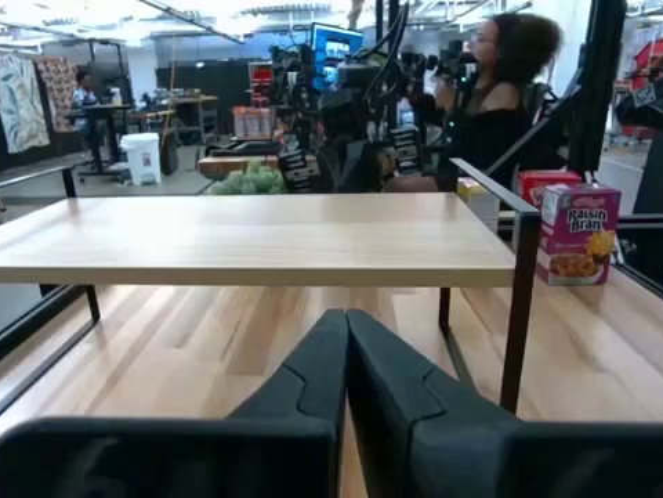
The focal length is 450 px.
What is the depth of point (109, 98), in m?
3.661
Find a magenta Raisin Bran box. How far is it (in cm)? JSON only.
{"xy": [579, 206], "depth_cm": 54.3}
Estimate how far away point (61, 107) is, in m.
3.486
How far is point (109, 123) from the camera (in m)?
3.689
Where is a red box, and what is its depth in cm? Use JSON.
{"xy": [533, 180], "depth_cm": 62.9}
